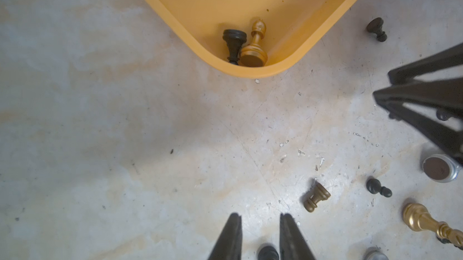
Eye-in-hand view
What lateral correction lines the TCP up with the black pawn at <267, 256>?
right by 0.5 inches
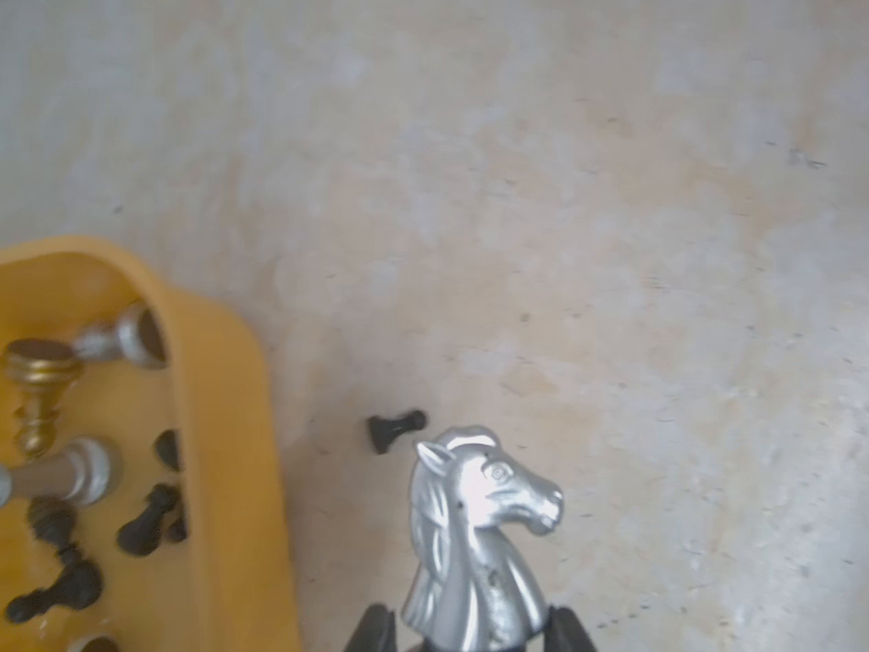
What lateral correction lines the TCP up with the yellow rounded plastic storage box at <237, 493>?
left by 3.1 inches
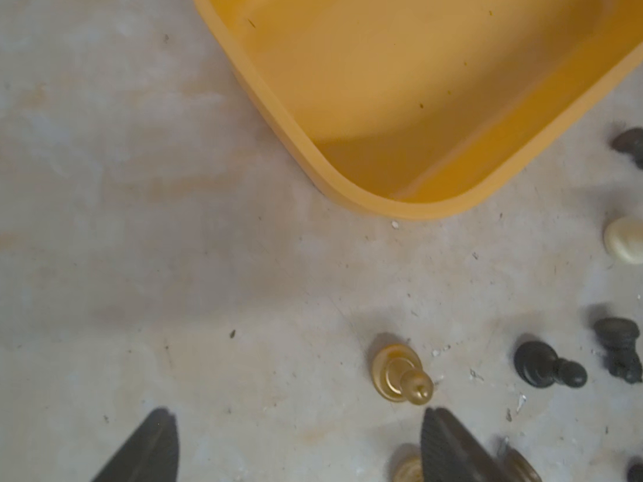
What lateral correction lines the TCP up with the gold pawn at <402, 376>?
right by 2.1 inches
